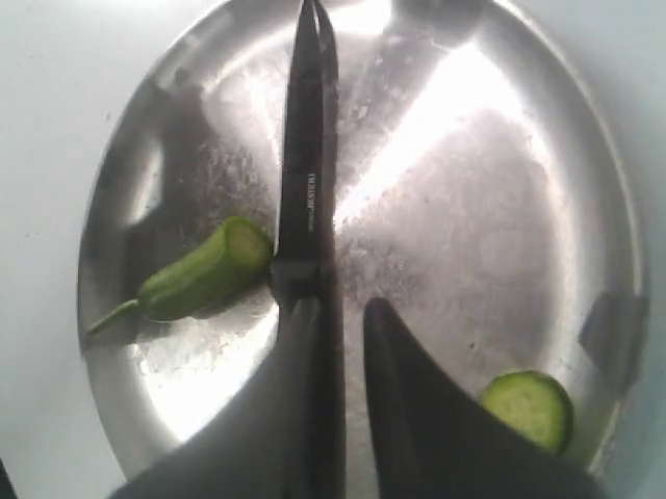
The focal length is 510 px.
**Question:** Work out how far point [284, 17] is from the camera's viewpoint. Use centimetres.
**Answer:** approx. 24.3 cm

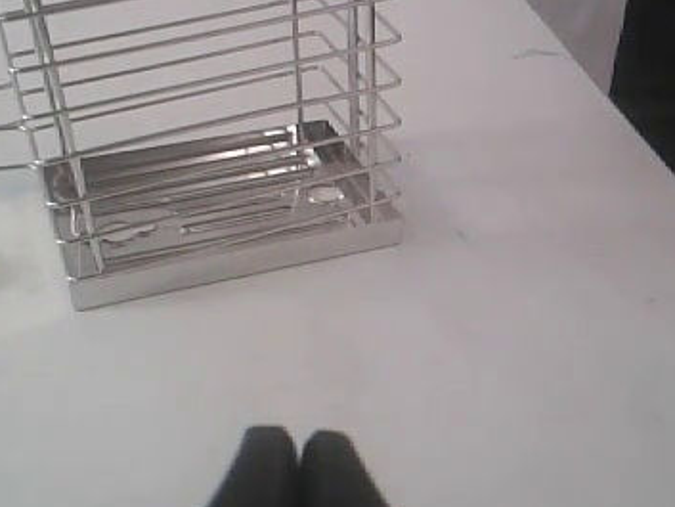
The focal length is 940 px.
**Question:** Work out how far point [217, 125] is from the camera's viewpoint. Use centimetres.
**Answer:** approx. 51.0 cm

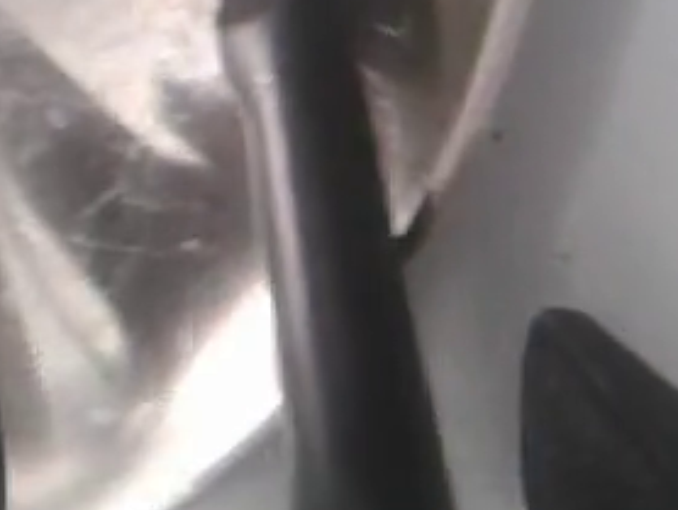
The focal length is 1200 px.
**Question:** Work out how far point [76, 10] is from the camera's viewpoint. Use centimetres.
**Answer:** approx. 20.3 cm

